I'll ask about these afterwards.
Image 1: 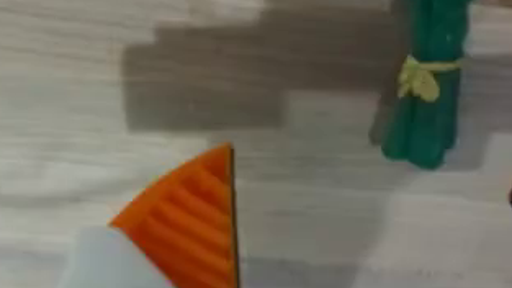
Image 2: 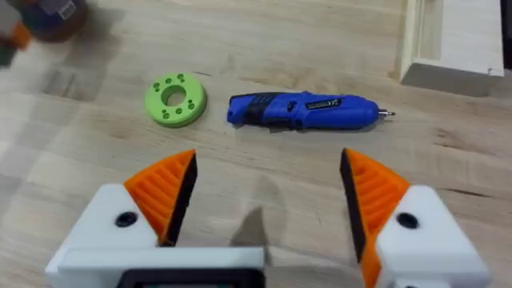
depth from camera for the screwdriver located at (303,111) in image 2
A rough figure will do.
0.39 meters from the camera.
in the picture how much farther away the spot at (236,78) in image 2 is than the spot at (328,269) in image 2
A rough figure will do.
The spot at (236,78) in image 2 is farther by 0.12 meters.
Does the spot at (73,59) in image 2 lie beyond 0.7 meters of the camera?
No
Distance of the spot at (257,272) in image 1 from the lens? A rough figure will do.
Close to 0.29 meters.
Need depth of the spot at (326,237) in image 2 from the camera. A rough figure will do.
Its depth is about 0.36 meters.
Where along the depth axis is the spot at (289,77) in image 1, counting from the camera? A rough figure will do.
I'd say 0.26 meters.
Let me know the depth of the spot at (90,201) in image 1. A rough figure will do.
The depth is 0.27 meters.
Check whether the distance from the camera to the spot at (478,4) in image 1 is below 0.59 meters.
Yes
